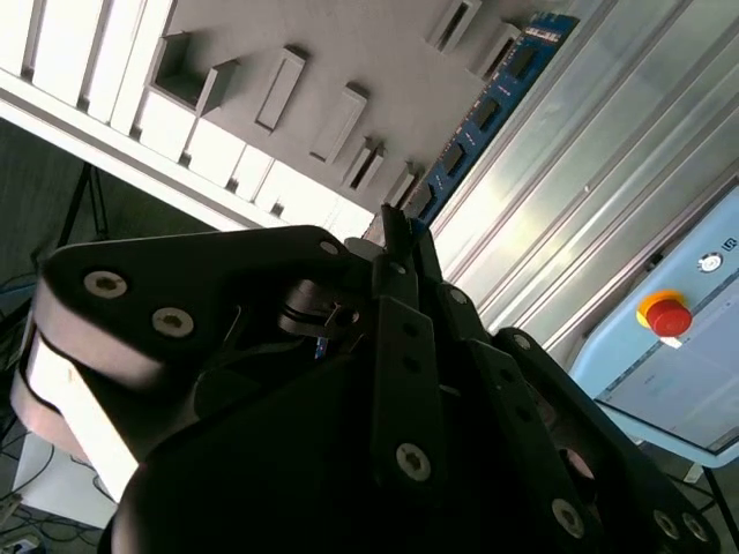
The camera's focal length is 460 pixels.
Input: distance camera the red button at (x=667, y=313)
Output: 34.4 cm
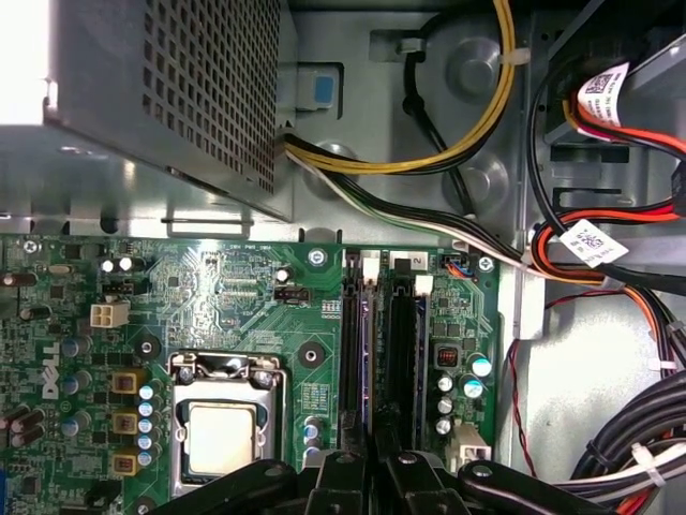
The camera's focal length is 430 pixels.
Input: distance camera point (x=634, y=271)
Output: 11.8 cm
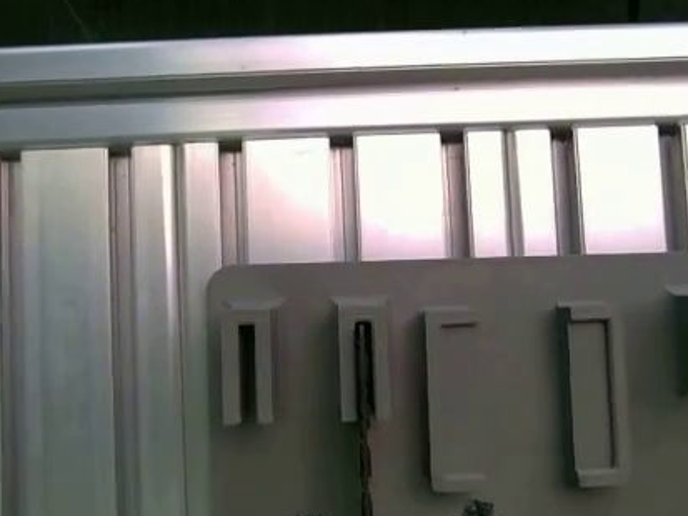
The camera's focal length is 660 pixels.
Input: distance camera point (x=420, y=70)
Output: 23.5 cm
